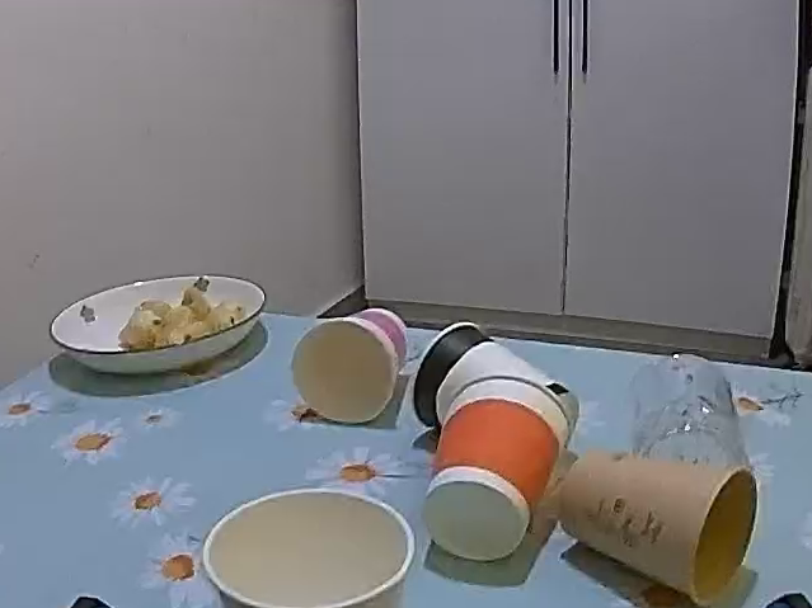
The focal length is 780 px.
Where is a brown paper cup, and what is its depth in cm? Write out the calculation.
Position in the image: (672, 521)
Opposite edges: (629, 567), (684, 462)
Size in pixels = √((684 − 629)² + (567 − 462)²) = 119 px
Physical size ≈ 5.7 cm
Distance = focal length × physical size ÷ size in pixels = 780 × 5.7 ÷ 119 = 37.4 cm
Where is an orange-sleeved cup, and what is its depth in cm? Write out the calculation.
Position in the image: (503, 439)
Opposite edges: (437, 444), (545, 489)
Size in pixels = √((545 − 437)² + (489 − 444)²) = 117 px
Physical size ≈ 6.2 cm
Distance = focal length × physical size ÷ size in pixels = 780 × 6.2 ÷ 117 = 41.3 cm
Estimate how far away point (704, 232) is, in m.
1.640
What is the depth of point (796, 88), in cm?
144.7
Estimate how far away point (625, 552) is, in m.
0.371
